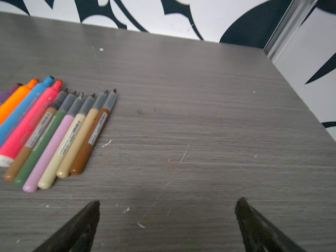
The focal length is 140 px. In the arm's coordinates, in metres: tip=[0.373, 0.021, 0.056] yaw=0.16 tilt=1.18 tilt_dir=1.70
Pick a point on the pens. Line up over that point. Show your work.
Pens: at (48, 130)
Going straight down, the gripper lands at: (163, 221)
Error right in the image ≈ -0.130 m
Error up in the image ≈ 0.077 m
Image right, in the arm's axes = (cos(yaw), sin(yaw)) = (cos(0.16), sin(0.16)) = (0.987, 0.159)
Image up, in the arm's axes = (-sin(yaw), cos(yaw)) = (-0.159, 0.987)
Move = error right × image right + error up × image up = -0.130 × (0.987, 0.159) + 0.077 × (-0.159, 0.987) = (-0.141, 0.055) m
New position = tip + move = (0.373, 0.021) + (-0.141, 0.055) = (0.232, 0.076) m
Distance to move = √((-0.141)² + 0.055²) = 0.151 m
Lined up before moving (within 0.02 m)? 0.151 ≥ 0.02, so no
